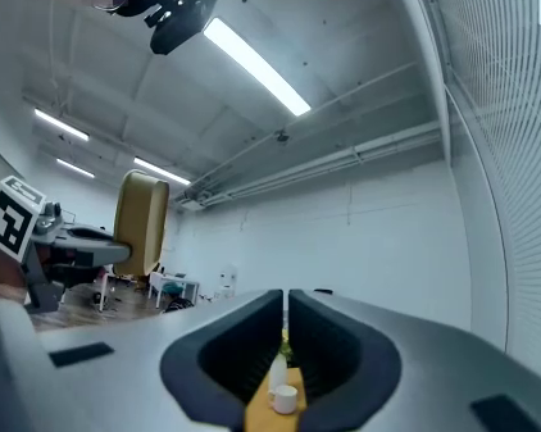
1. Does the point at x=108, y=271 fall at a range of less than 13 feet from the camera? Answer yes or no.
No.
2. What distance is there between the point at x=204, y=290 and the point at x=203, y=94? In feet, please. Roughly is fine.
15 feet.
3. I want to know how far the point at x=401, y=262 is from the point at x=282, y=237. In feet, please. Roughly is fine.
6 feet.
